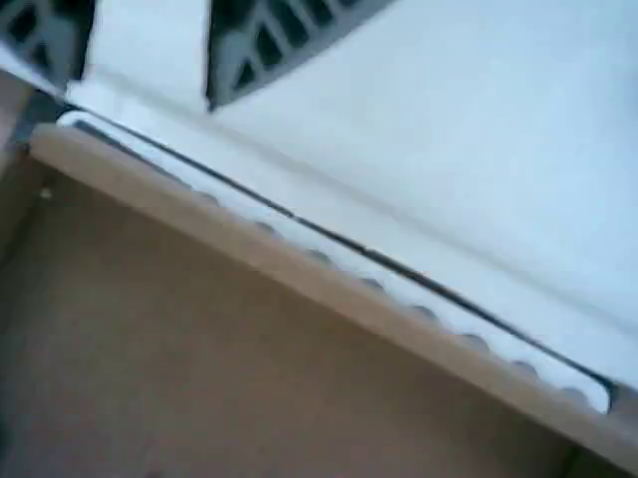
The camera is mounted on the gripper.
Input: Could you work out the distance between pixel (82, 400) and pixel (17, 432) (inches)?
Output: 1.5 inches
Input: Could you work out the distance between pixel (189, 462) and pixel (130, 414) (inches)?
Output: 1.6 inches
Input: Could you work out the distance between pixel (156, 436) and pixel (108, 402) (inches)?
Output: 1.2 inches
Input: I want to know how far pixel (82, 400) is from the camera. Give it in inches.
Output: 9.5 inches
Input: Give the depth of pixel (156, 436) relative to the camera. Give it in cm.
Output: 23.9 centimetres
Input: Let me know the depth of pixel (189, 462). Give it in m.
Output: 0.237 metres
